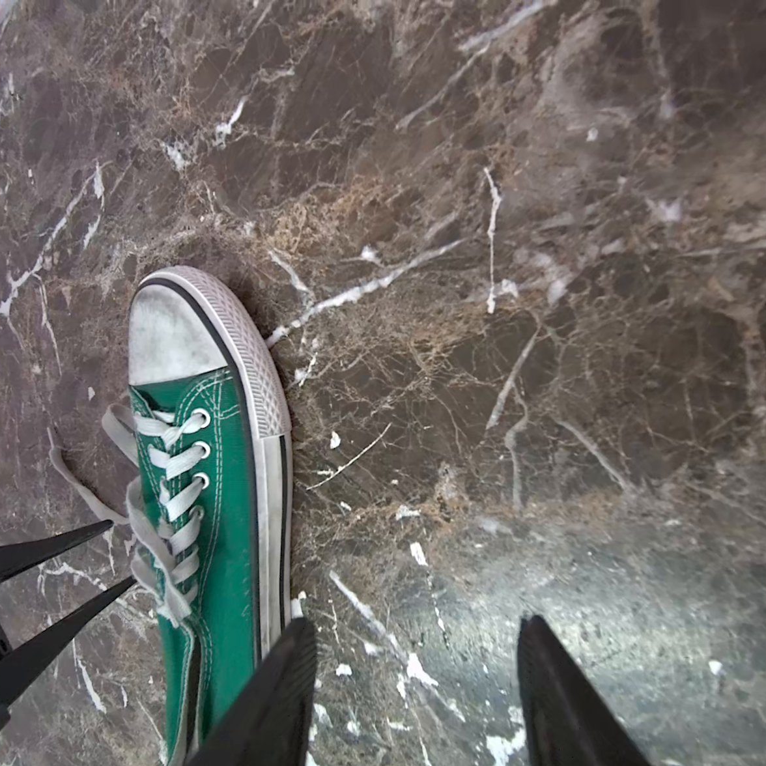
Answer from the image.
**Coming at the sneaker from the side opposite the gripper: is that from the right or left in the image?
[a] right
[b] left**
[b] left

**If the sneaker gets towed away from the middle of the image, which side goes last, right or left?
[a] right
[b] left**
[a] right

